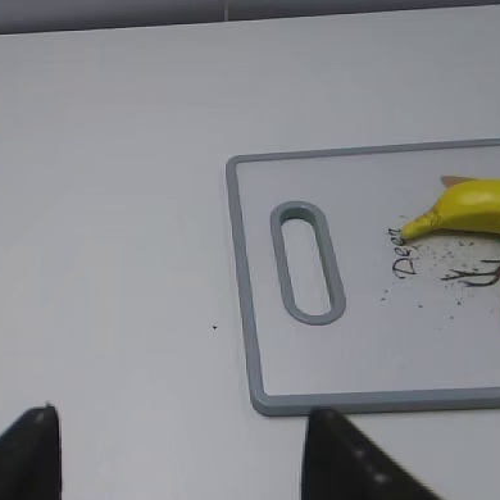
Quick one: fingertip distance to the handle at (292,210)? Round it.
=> 37cm
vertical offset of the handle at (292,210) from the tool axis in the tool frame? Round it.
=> down 4cm
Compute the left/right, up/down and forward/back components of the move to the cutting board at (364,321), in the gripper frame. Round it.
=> right 12cm, then down 9cm, then forward 27cm
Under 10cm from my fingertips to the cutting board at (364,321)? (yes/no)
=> no
